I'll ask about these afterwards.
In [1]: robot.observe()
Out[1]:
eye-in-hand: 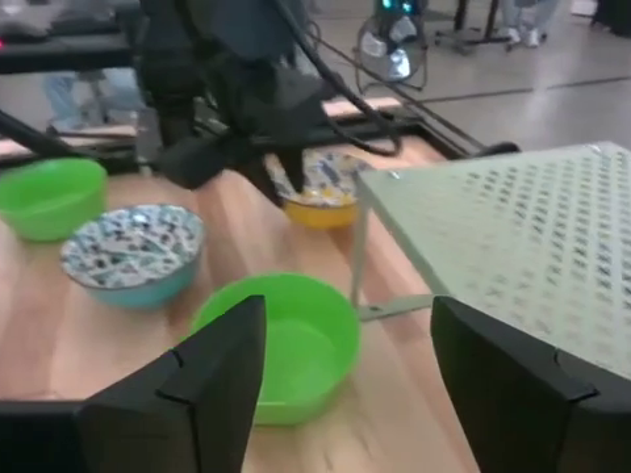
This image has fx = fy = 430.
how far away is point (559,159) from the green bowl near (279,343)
Around 9.9 inches.
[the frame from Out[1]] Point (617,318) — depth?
About 7.4 inches.
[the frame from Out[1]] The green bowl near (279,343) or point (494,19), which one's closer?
The green bowl near (279,343) is closer.
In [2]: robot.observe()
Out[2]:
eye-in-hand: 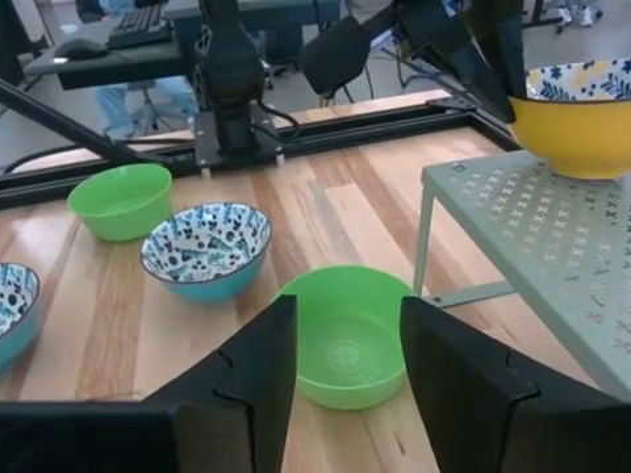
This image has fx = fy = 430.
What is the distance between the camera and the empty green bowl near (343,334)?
It's 14.0 inches away.
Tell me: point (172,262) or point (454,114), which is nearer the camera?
Point (172,262) is nearer the lens.
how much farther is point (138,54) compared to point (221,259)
23.4 inches behind.
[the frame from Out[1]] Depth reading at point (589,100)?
About 131.2 inches.
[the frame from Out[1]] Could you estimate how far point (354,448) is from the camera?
10.9 inches from the camera.
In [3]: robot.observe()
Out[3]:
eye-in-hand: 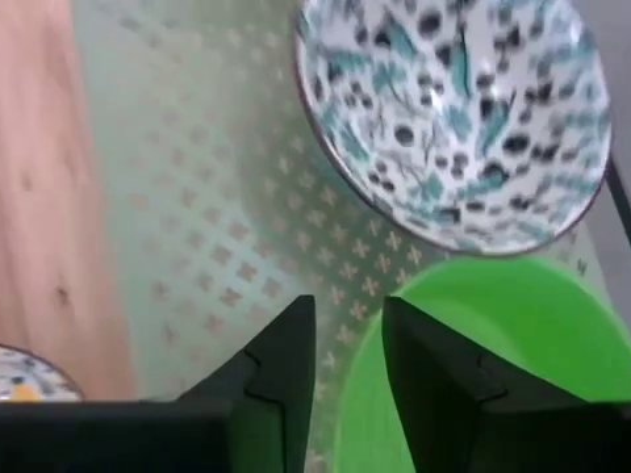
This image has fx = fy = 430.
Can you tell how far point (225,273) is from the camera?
It's 11.4 inches away.
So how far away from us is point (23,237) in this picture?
It's about 10.1 inches away.
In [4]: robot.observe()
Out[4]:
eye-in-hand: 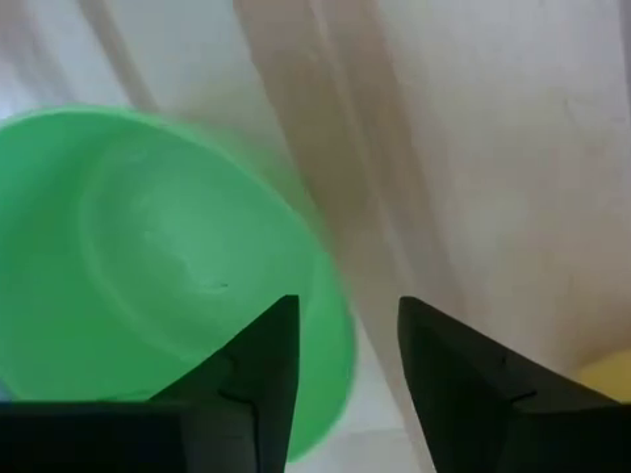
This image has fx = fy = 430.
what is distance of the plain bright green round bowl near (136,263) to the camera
Estimated at 5.9 inches.
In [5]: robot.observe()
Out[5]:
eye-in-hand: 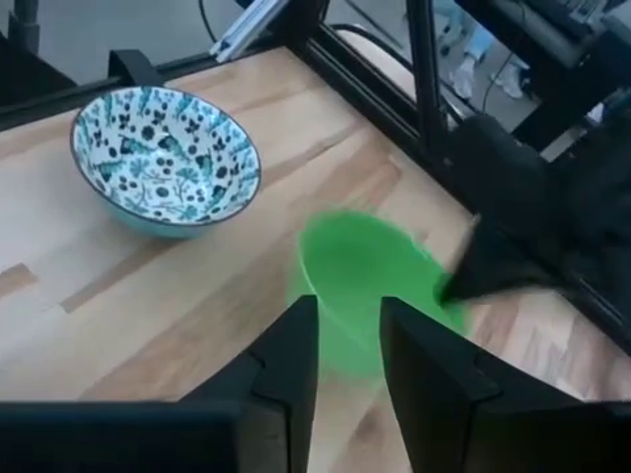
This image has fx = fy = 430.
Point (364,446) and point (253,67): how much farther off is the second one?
Point (253,67) is 7.4 inches farther back.
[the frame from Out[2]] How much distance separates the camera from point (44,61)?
Approximately 40.5 inches.
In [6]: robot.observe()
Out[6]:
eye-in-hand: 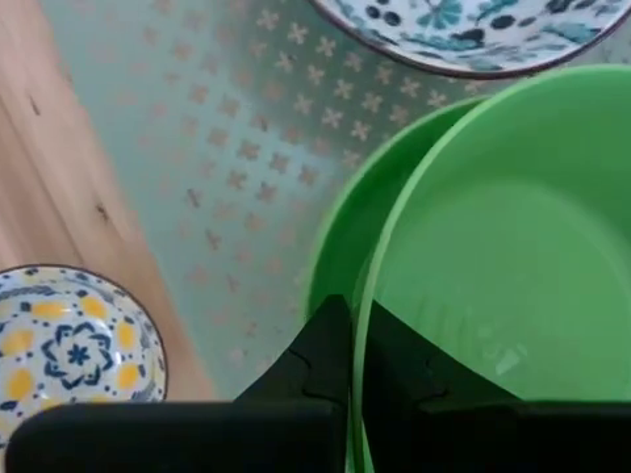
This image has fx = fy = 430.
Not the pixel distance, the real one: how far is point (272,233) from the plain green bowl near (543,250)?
Looks like 7.0 inches.
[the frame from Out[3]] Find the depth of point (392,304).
Close to 3.9 inches.
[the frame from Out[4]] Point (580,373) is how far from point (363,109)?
They're about 4.2 inches apart.
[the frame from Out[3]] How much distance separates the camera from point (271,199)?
Roughly 12.3 inches from the viewpoint.
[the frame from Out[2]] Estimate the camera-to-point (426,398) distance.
About 3.5 inches from the camera.
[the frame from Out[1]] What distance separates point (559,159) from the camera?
12.3 inches or so.
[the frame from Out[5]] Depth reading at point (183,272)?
Depth: 11.6 inches.
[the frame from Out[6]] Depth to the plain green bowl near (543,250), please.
Roughly 5.5 inches.
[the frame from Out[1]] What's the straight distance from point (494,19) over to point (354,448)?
Approximately 201.7 inches.
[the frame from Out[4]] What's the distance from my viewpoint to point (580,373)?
That's 5.4 inches.
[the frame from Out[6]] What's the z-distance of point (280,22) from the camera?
About 11.2 inches.
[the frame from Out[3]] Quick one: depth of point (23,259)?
About 10.0 inches from the camera.
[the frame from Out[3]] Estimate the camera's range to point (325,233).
12.5 inches, roughly.
